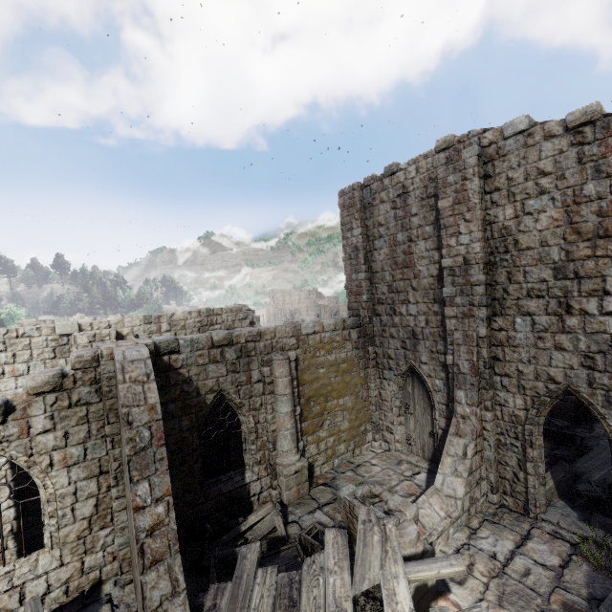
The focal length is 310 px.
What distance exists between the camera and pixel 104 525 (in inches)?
316

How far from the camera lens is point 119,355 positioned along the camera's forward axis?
712cm

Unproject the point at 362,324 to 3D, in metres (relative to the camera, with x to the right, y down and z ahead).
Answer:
(2.57, 0.84, 13.80)

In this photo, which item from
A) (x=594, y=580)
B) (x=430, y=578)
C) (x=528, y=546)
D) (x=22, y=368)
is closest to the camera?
(x=430, y=578)

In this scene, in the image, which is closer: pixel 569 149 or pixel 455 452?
pixel 569 149

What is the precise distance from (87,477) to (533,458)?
1237 cm

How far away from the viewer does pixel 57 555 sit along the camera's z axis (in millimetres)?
7465

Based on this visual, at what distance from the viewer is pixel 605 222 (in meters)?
7.46

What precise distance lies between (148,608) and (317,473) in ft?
25.1

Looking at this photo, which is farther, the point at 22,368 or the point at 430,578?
the point at 22,368

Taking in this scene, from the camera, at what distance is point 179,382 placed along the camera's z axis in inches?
362

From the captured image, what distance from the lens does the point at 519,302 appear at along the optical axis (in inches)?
356

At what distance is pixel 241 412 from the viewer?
1052cm

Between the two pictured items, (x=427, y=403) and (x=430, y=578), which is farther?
(x=427, y=403)

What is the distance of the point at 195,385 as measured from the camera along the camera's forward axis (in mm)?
9461

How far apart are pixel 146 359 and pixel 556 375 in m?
10.8

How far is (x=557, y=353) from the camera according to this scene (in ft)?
27.6

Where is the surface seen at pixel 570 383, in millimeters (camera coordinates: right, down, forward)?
(7061, 2081, 8172)

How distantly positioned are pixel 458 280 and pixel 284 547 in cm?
936

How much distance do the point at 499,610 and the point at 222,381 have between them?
8.68 meters

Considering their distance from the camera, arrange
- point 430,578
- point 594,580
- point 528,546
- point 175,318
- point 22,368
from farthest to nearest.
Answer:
point 175,318 → point 22,368 → point 528,546 → point 594,580 → point 430,578

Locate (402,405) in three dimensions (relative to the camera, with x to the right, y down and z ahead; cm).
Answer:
(414, 430, 1318)

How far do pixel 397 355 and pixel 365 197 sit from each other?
702 centimetres
